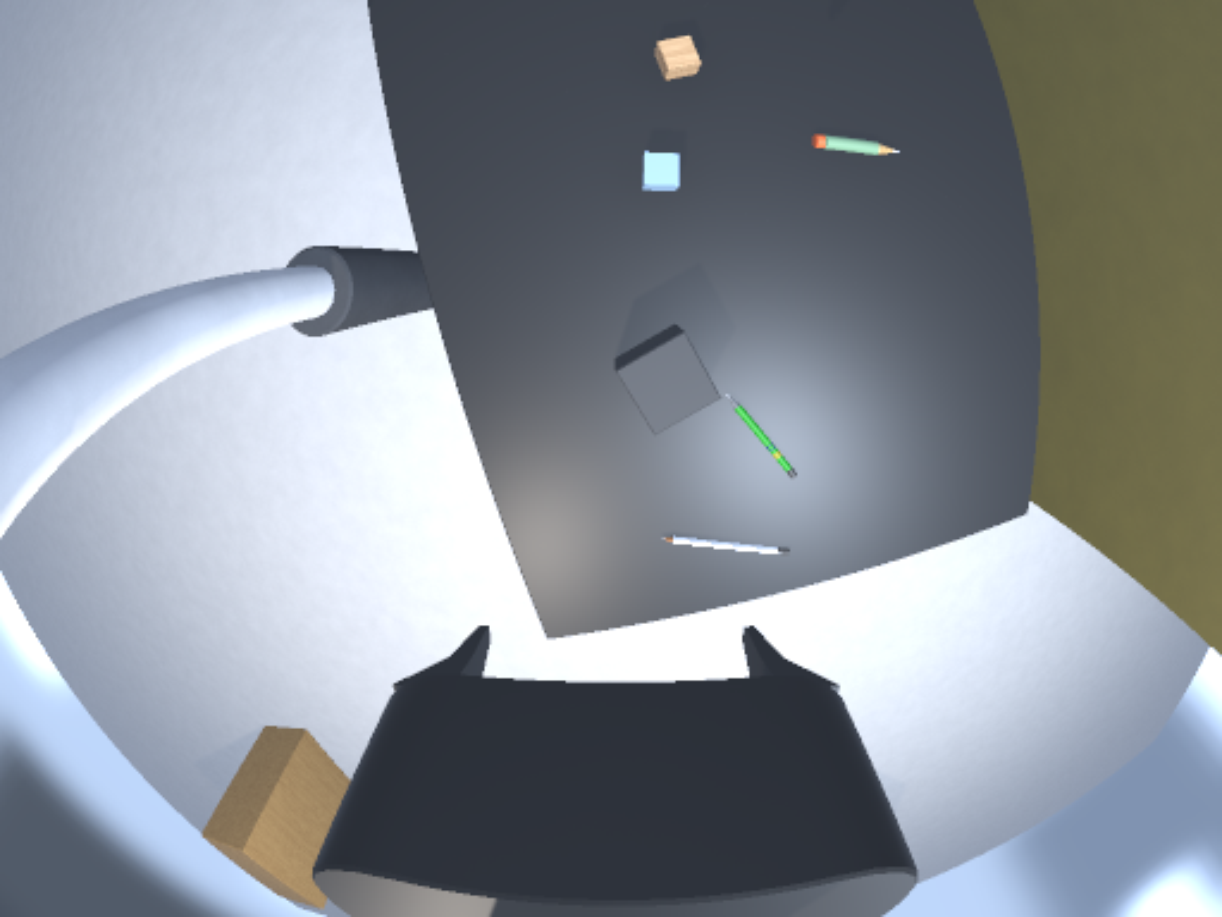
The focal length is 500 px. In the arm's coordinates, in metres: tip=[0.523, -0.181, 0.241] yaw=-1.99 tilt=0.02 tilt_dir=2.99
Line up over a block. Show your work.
Block: at (667, 378)
Going straight down, the gripper lands at: (614, 399)
Gap right in the image: about 0.041 m
Gap up in the image: about 0.034 m
Image right, in the arm's axes = (cos(yaw), sin(yaw)) = (cos(-1.99), sin(-1.99)) = (-0.407, -0.913)
Image up, in the arm's axes = (-sin(yaw), cos(yaw)) = (0.913, -0.407)
Move = gap right * image right + gap up * image up = 0.041 * (-0.407, -0.913) + 0.034 * (0.913, -0.407) = (0.014, -0.051) m
Goal = tip + move = (0.523, -0.181) + (0.014, -0.051) = (0.537, -0.232) m
Length of the move = sqrt(0.014^2 + (-0.051)^2) = 0.053 m
Lined up before moving (within 0.02 m)? 0.053 >= 0.02, so no
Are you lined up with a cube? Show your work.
Cube: at (676, 58)
Going straight down, the gripper lands at: (614, 399)
Gap right in the image: about 0.053 m
Gap up in the image: about 0.311 m
Image right, in the arm's axes = (cos(yaw), sin(yaw)) = (cos(-1.99), sin(-1.99)) = (-0.407, -0.913)
Image up, in the arm's axes = (-sin(yaw), cos(yaw)) = (0.913, -0.407)
Move = gap right * image right + gap up * image up = 0.053 * (-0.407, -0.913) + 0.311 * (0.913, -0.407) = (0.262, -0.175) m
Goal = tip + move = (0.523, -0.181) + (0.262, -0.175) = (0.785, -0.356) m
Length of the move = sqrt(0.262^2 + (-0.175)^2) = 0.315 m
Lined up (within 0.02 m)? 0.315 >= 0.02, so no
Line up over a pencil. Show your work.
Pencil: at (729, 545)
Going straight down, the gripper lands at: (614, 399)
Gap right in the image: about 0.120 m
Gap up in the image: about -0.154 m
Image right, in the arm's axes = (cos(yaw), sin(yaw)) = (cos(-1.99), sin(-1.99)) = (-0.407, -0.913)
Image up, in the arm's axes = (-sin(yaw), cos(yaw)) = (0.913, -0.407)
Move = gap right * image right + gap up * image up = 0.120 * (-0.407, -0.913) + (-0.154) * (0.913, -0.407) = (-0.189, -0.047) m
Goal = tip + move = (0.523, -0.181) + (-0.189, -0.047) = (0.334, -0.228) m
Length of the move = sqrt((-0.189)^2 + (-0.047)^2) = 0.195 m
Lined up before moving (within 0.02 m)? 0.195 >= 0.02, so no
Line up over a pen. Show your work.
Pen: at (764, 440)
Going straight down, the gripper lands at: (614, 399)
Gap right in the image: about 0.145 m
Gap up in the image: about -0.037 m
Image right, in the arm's axes = (cos(yaw), sin(yaw)) = (cos(-1.99), sin(-1.99)) = (-0.407, -0.913)
Image up, in the arm's axes = (-sin(yaw), cos(yaw)) = (0.913, -0.407)
Move = gap right * image right + gap up * image up = 0.145 * (-0.407, -0.913) + (-0.037) * (0.913, -0.407) = (-0.093, -0.117) m
Goal = tip + move = (0.523, -0.181) + (-0.093, -0.117) = (0.430, -0.298) m
Length of the move = sqrt((-0.093)^2 + (-0.117)^2) = 0.149 m
Lined up before moving (within 0.02 m)? 0.149 >= 0.02, so no
